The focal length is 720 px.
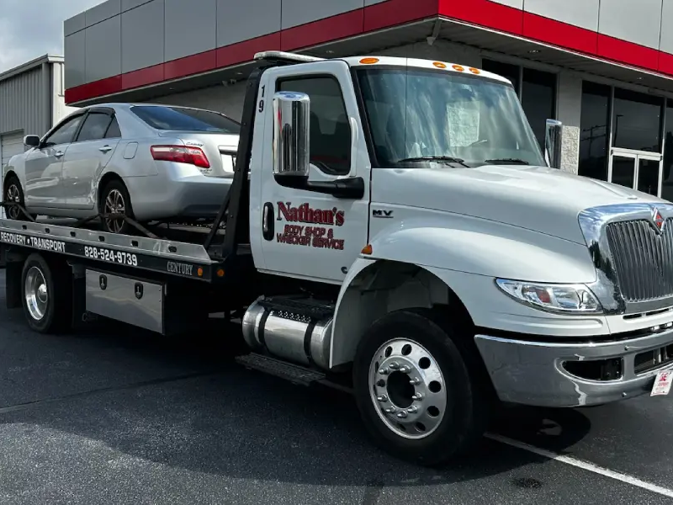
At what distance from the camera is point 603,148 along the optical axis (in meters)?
15.7

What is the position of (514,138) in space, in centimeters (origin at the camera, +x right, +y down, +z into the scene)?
(127, -81, 510)

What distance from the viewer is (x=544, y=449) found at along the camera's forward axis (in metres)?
4.60

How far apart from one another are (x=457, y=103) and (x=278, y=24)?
9684mm

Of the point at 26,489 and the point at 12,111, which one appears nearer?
the point at 26,489

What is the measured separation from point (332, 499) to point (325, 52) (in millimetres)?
10861

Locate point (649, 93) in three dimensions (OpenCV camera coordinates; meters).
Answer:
(7.25, -3.70, 16.66)

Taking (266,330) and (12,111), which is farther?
(12,111)

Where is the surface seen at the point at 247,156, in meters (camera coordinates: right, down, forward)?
(-0.67, -0.72, 5.39)

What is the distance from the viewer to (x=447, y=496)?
3.85 m

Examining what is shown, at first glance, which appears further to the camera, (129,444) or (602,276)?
(129,444)

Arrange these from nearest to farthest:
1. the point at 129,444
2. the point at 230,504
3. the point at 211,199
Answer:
the point at 230,504 < the point at 129,444 < the point at 211,199

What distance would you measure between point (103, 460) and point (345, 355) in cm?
163

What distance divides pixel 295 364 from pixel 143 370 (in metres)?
2.09

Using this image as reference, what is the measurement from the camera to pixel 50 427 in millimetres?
4869

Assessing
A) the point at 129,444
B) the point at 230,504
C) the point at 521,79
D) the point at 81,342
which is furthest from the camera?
the point at 521,79

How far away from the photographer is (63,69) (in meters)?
24.5

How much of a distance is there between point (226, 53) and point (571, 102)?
7.26 m

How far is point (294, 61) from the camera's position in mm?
5446

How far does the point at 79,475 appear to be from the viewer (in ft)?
13.3

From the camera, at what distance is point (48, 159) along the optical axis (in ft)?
27.0

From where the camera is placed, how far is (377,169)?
14.9 ft

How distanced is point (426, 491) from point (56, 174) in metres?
5.89
